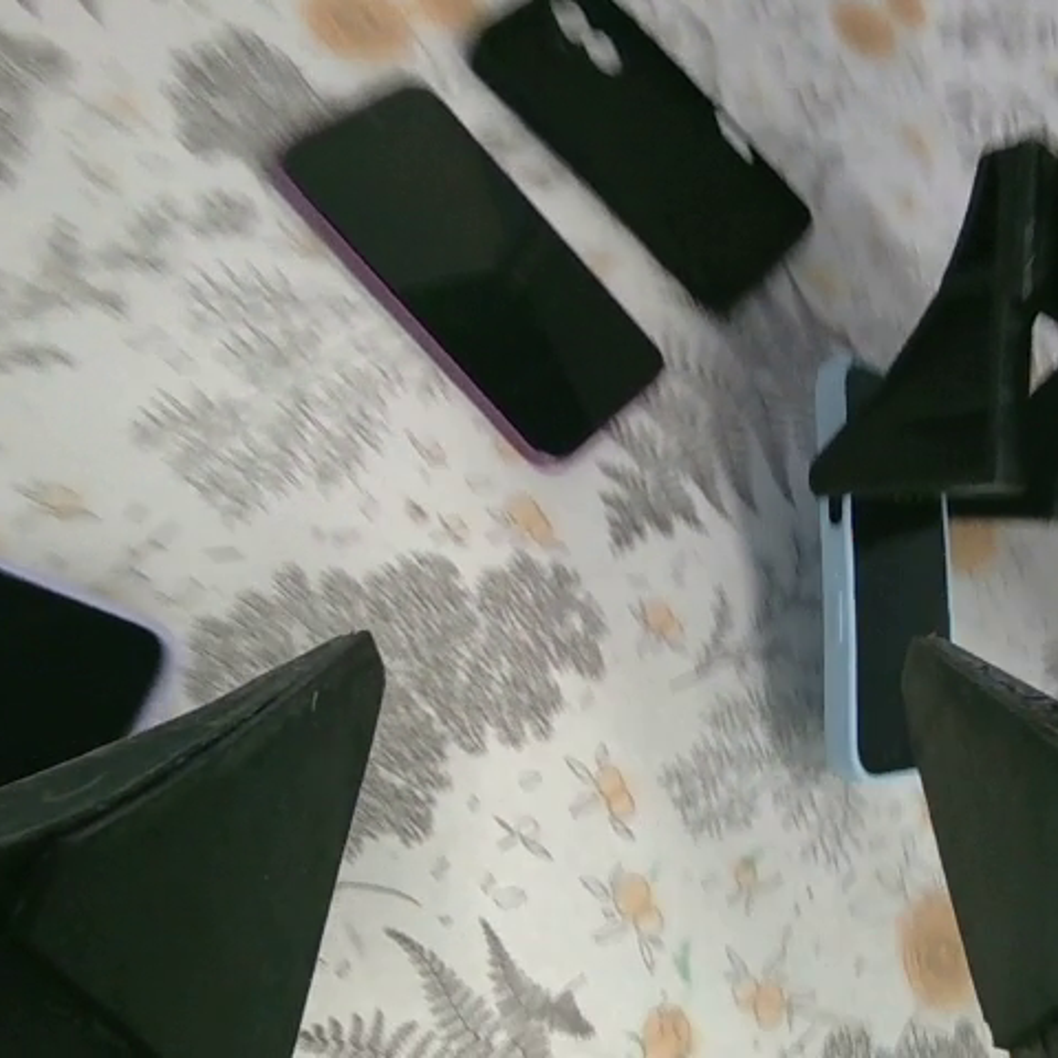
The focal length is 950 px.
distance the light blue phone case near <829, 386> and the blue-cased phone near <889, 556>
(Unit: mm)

64 mm.

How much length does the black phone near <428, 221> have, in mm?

141 mm.

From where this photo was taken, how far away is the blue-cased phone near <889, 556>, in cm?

33.4 cm.

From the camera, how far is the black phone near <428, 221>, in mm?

335 mm.

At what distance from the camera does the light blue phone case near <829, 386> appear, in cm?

34.0 cm.

